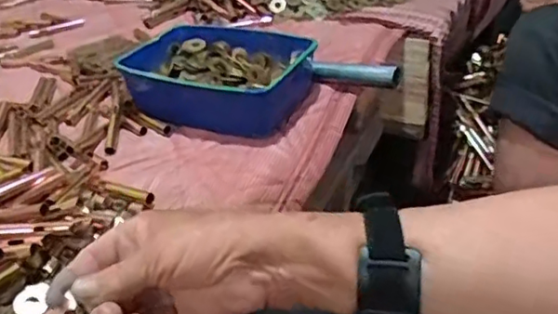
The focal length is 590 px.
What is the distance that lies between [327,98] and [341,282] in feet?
1.174

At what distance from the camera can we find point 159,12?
37.25 inches

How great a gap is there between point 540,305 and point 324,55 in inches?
19.87

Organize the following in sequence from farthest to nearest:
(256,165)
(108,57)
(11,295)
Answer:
(108,57)
(256,165)
(11,295)

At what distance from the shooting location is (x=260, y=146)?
0.605 meters

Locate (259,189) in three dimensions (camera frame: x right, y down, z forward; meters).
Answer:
(-0.018, 0.030, 0.554)

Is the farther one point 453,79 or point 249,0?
point 453,79

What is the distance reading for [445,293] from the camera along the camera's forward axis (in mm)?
335

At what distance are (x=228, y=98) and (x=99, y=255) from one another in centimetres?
27.0

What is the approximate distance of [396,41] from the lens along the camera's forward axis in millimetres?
822

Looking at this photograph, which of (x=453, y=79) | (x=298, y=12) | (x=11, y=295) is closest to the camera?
(x=11, y=295)

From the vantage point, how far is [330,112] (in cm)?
65.8

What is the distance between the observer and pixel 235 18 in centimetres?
90.5

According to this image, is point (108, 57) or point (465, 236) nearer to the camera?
point (465, 236)

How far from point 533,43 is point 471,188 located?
39.3 centimetres

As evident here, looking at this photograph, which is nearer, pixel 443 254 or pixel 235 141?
pixel 443 254

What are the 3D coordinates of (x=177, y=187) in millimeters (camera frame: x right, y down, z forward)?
(-96, 28, 553)

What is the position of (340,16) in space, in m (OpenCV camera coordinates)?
(0.093, -0.212, 0.884)

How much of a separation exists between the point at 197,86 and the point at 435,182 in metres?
0.638

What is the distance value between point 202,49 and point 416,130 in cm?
39.5

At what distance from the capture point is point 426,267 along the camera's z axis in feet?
1.100

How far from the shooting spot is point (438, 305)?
33.9 cm

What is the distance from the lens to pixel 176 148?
626 mm
